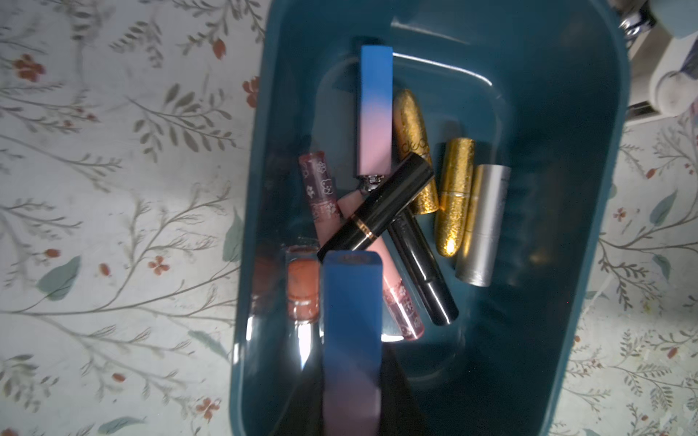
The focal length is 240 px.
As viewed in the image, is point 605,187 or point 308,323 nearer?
point 605,187

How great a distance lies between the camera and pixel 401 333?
0.558 feet

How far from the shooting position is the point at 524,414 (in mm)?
140

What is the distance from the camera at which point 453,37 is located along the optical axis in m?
0.144

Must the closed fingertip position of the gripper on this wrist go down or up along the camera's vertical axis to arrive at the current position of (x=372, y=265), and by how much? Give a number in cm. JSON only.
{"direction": "up", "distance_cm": 3.8}

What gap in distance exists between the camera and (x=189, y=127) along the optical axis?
6.10 inches

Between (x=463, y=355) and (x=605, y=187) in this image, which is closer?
(x=605, y=187)

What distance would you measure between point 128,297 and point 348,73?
20.2 cm

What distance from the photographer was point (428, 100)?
0.531ft

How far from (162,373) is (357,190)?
181mm

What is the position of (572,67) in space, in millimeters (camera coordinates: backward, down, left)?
(-127, -73, -117)

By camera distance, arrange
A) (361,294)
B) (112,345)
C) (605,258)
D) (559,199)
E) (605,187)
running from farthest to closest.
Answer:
(605,258) → (112,345) → (559,199) → (605,187) → (361,294)

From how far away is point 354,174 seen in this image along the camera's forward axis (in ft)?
0.557

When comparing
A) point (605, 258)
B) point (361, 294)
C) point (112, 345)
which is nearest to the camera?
point (361, 294)

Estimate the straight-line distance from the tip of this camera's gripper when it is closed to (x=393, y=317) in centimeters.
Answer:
8.0

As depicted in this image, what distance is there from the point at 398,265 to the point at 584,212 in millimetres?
105

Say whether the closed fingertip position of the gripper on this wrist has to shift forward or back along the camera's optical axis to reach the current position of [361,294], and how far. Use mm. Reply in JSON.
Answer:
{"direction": "back", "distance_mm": 26}

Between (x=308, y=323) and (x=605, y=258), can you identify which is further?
(x=605, y=258)

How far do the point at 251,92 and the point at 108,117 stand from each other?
0.285 ft

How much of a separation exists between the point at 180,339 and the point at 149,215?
8.2cm

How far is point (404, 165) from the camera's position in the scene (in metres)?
0.139

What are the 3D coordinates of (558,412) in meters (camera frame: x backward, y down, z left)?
(-0.209, 0.156, -0.179)

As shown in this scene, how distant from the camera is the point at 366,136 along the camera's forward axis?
0.479 ft

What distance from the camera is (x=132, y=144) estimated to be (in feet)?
0.500

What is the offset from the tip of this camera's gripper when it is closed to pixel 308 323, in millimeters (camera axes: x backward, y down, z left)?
(-64, 14, 26)

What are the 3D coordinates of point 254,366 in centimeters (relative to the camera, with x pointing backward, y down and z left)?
(-11.9, 6.8, 4.6)

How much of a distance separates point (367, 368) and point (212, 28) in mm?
192
